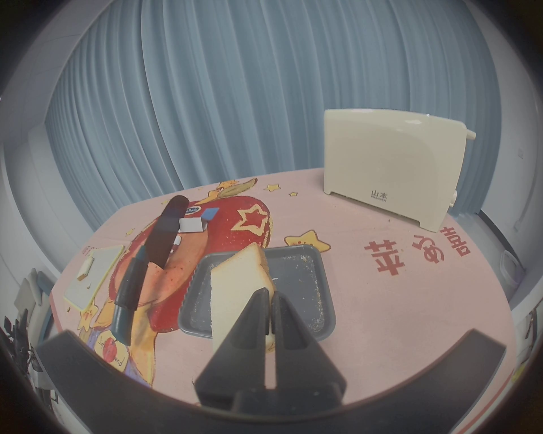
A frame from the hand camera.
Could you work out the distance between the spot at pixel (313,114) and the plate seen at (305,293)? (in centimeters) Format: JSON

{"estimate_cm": 89.1}

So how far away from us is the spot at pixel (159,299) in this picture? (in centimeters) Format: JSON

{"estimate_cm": 15.6}

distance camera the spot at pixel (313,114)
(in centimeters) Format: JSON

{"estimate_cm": 70.9}

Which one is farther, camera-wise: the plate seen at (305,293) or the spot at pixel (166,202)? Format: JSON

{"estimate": "spot at pixel (166,202)"}

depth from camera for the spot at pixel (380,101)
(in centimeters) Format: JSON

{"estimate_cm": 59.5}

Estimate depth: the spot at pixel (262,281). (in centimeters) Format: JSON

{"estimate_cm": 9.3}

